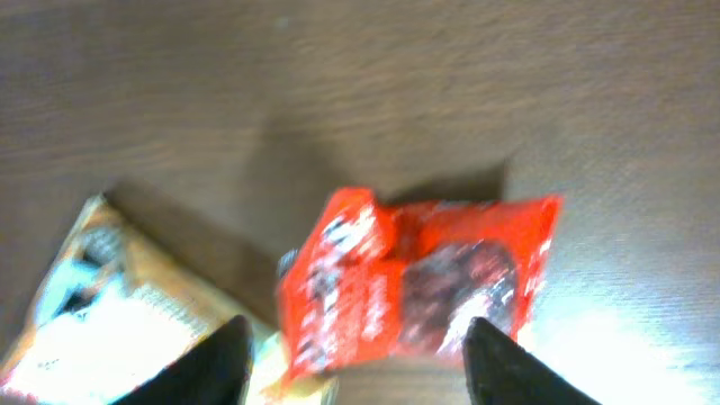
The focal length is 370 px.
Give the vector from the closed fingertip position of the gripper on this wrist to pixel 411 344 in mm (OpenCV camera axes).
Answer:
(27, 36, 85)

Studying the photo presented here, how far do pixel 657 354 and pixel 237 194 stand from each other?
27.6cm

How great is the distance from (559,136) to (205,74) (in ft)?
0.712

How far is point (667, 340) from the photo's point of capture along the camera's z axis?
0.217 meters

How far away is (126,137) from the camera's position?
0.235m

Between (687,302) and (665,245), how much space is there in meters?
0.037

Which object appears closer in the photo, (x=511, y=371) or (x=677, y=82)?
(x=511, y=371)

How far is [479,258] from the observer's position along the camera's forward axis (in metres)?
0.166

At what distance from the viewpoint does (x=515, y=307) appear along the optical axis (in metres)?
0.166

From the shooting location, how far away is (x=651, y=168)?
20.8cm

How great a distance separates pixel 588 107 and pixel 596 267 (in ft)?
0.310

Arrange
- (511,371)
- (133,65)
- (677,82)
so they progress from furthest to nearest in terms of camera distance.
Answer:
1. (133,65)
2. (677,82)
3. (511,371)

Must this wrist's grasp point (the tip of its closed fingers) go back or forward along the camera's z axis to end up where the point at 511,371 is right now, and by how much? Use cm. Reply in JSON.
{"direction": "back", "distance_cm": 2.6}

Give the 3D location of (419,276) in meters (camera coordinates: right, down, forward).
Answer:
(0.030, 0.036, 0.176)

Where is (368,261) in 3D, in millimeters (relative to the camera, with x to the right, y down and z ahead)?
(6, 30, 181)

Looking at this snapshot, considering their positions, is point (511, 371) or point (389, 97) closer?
point (511, 371)

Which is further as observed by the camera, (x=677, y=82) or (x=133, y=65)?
(x=133, y=65)

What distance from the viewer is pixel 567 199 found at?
214 mm

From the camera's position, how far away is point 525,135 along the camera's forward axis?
0.213 meters

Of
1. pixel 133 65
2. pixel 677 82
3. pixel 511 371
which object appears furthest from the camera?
pixel 133 65

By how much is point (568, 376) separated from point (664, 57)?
195 mm

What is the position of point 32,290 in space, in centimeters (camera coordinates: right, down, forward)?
(-22.7, 6.3, 25.3)

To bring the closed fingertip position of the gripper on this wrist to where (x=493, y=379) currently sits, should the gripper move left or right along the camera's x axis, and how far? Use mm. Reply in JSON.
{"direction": "right", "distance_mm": 30}

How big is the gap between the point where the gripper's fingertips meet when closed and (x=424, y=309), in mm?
88

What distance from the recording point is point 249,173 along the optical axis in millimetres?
230

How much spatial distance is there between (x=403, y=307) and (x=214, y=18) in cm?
20.2

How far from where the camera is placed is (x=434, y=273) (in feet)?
0.567
